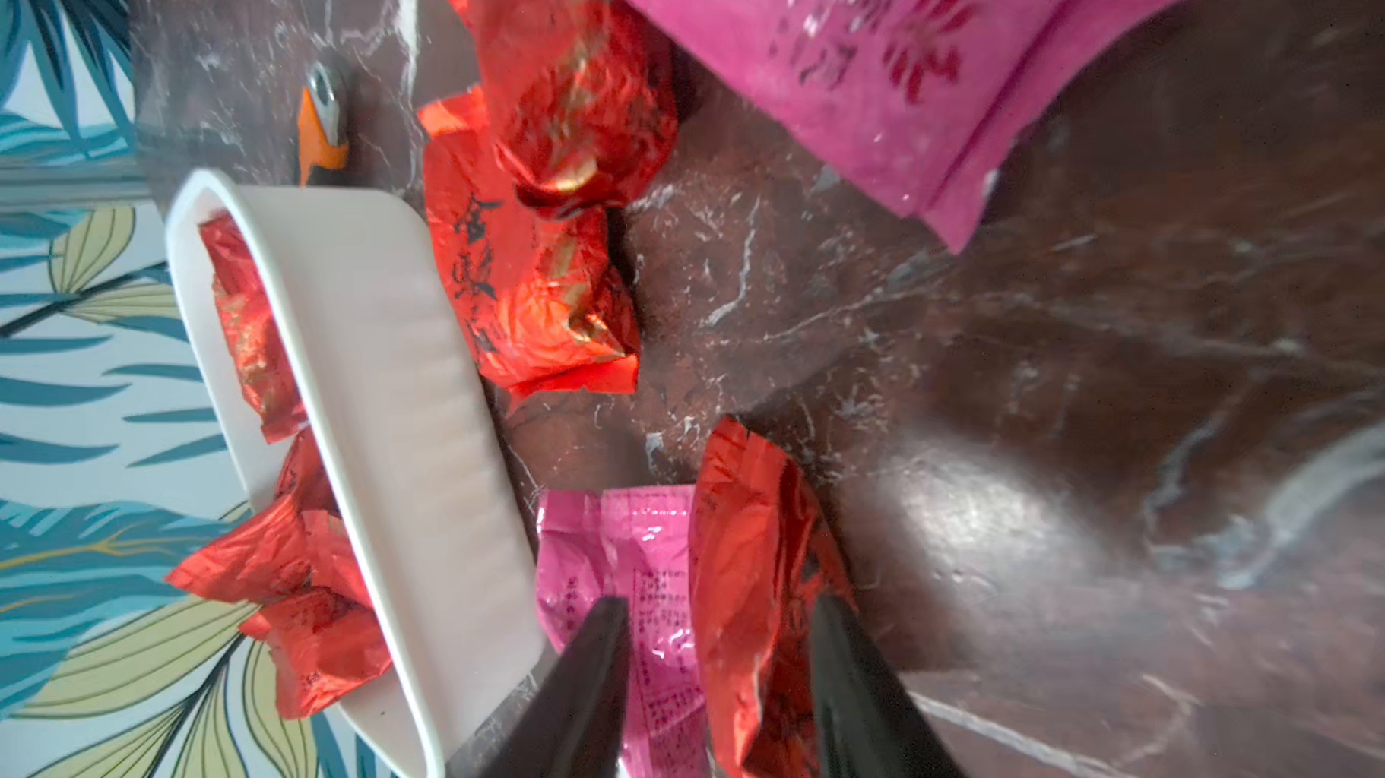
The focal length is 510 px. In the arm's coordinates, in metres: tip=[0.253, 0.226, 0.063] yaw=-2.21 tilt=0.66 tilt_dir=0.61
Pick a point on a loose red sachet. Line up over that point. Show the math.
Loose red sachet: pixel (751, 577)
Where the gripper would land: (780, 554)
Offset right in the image ≈ -0.005 m
Offset up in the image ≈ -0.005 m
Image right, in the arm's axes = (cos(yaw), sin(yaw)) = (cos(-2.21), sin(-2.21)) = (-0.597, -0.803)
Image up, in the arm's axes = (-sin(yaw), cos(yaw)) = (0.803, -0.597)
Move = offset right × image right + offset up × image up = -0.005 × (-0.597, -0.803) + (-0.005) × (0.803, -0.597) = (-0.001, 0.007) m
Goal = tip + move = (0.253, 0.226) + (-0.001, 0.007) = (0.252, 0.233) m
Length of the move = √((-0.001)² + 0.007²) = 0.007 m
Already lined up (within 0.02 m)? 0.007 < 0.02, so yes
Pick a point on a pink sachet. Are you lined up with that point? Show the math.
Pink sachet: pixel (630, 561)
Where the gripper would land: (780, 554)
Offset right in the image ≈ -0.055 m
Offset up in the image ≈ -0.032 m
Image right, in the arm's axes = (cos(yaw), sin(yaw)) = (cos(-2.21), sin(-2.21)) = (-0.597, -0.803)
Image up, in the arm's axes = (-sin(yaw), cos(yaw)) = (0.803, -0.597)
Move = offset right × image right + offset up × image up = -0.055 × (-0.597, -0.803) + (-0.032) × (0.803, -0.597) = (0.007, 0.063) m
Goal = tip + move = (0.253, 0.226) + (0.007, 0.063) = (0.260, 0.289) m
Length of the move = √(0.007² + 0.063²) = 0.063 m
Lined up (within 0.02 m)? 0.063 ≥ 0.02, so no
